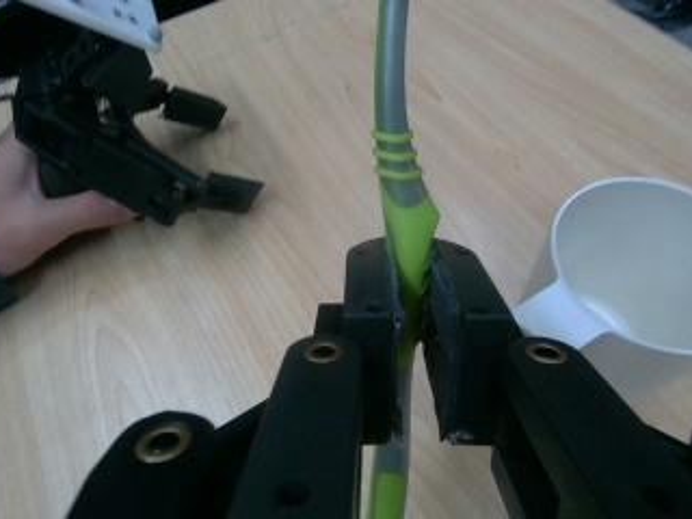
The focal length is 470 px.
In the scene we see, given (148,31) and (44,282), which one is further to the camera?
(44,282)

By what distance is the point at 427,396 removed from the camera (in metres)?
0.241

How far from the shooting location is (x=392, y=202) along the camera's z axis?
0.092m

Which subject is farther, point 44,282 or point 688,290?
point 44,282

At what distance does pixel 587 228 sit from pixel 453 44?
254 millimetres

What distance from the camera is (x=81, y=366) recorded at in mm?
269

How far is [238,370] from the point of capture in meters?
0.258

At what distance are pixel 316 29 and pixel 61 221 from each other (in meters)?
0.275

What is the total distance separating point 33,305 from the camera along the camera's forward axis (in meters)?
0.294

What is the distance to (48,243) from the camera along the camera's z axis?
0.904ft

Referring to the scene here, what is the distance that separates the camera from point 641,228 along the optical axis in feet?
0.650

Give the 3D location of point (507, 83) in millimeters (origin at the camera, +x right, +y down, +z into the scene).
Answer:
(127, -138, 363)

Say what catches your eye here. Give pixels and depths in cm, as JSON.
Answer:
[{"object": "white cup", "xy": [662, 284], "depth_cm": 20.8}]

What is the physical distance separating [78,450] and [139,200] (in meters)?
0.133

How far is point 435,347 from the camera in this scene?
9.0 cm

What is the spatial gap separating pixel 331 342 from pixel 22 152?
0.275 m

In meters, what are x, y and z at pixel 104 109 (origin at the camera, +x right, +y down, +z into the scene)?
(-0.130, -0.081, 0.256)
